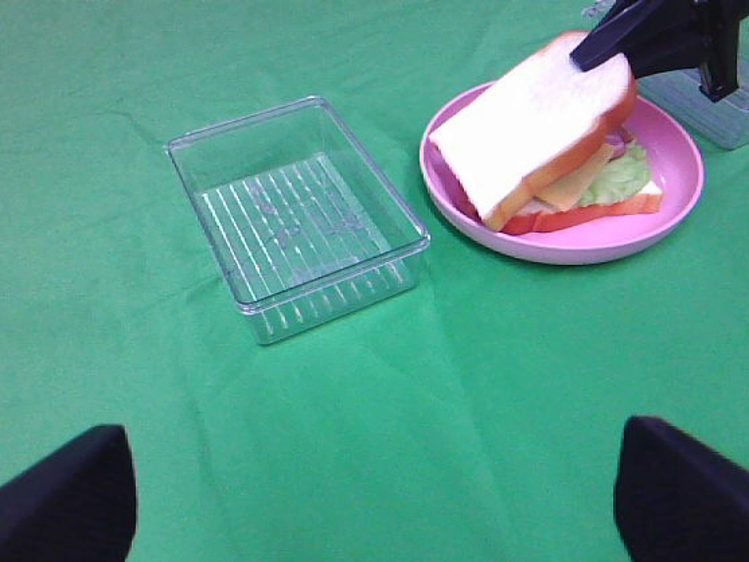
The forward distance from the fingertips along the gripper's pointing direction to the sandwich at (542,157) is 360 millimeters.
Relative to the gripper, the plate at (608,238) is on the right.
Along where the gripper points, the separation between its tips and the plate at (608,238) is 362 millimeters.
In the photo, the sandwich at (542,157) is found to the right of the gripper.
